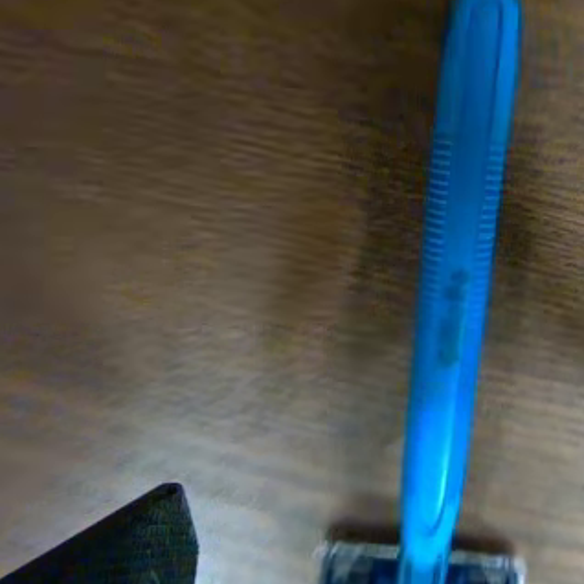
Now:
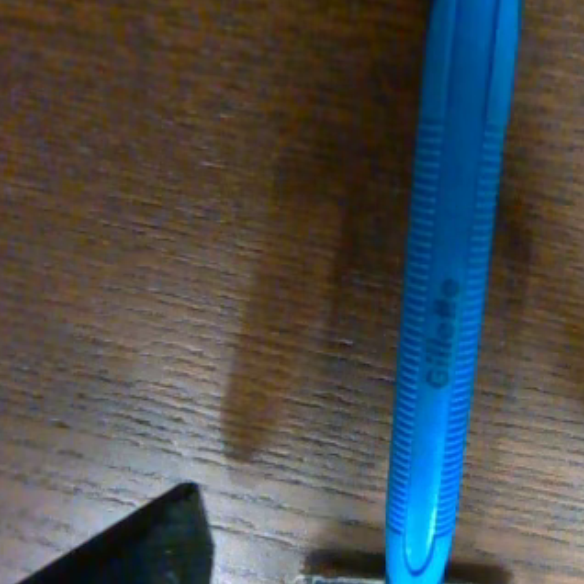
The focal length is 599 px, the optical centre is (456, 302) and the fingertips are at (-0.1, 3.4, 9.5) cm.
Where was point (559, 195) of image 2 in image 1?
[552, 201]
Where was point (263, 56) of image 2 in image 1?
[299, 81]
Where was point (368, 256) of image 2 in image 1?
[388, 253]
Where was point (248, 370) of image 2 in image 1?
[275, 354]
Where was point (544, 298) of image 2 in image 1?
[541, 291]
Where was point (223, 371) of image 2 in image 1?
[253, 356]
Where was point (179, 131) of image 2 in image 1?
[223, 144]
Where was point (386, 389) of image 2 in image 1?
[403, 374]
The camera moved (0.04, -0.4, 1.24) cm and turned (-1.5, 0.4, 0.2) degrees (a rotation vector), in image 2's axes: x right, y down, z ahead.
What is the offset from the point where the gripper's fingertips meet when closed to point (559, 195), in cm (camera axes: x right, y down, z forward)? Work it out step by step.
Match in image 1: (552, 201)
Lens distortion: small, but the parallax is too slight for a reliable depth
Depth ≈ 8.4 cm
Right of the camera = (x - centre x) · depth / focal length = (559 - 456) · 8.4 / 599 = 1.4 cm
Down from the camera = (y - centre y) · depth / focal length = (195 - 302) · 8.4 / 599 = -1.5 cm
From the fingertips = (right, down, depth) - fingertips = (1.4, -1.5, 8.4) - (-0.1, 3.4, 9.5) = (1.5, -4.9, -1.1) cm
Between the fingers? no
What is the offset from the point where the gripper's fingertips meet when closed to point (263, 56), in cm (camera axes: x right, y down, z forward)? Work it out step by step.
Match in image 1: (299, 81)
Lens distortion: small
Corrected for the turn = (299, 81) rotated by (1.5, -0.4, -0.2) degrees = (292, 63)
Disparity in x = 292 - 263 = 29 px
Pixels from centre = 292 - 456 = -164 px
Depth = (focal length · move right - pixels from centre · move ahead) / disparity = (599 · 0.04 - (-164) · 1.24) / 29 = (23.96 - (-203.36)) / 29 = 227.32 / 29 = 7.8 cm
Right of the camera = (x - centre x) · depth / focal length = (263 - 456) · 7.8 / 599 = -2.5 cm
Down from the camera = (y - centre y) · depth / focal length = (56 - 302) · 7.8 / 599 = -3.2 cm
From the fingertips = (right, down, depth) - fingertips = (-2.5, -3.2, 7.8) - (-0.1, 3.4, 9.5) = (-2.4, -6.6, -1.7) cm
Between the fingers? no
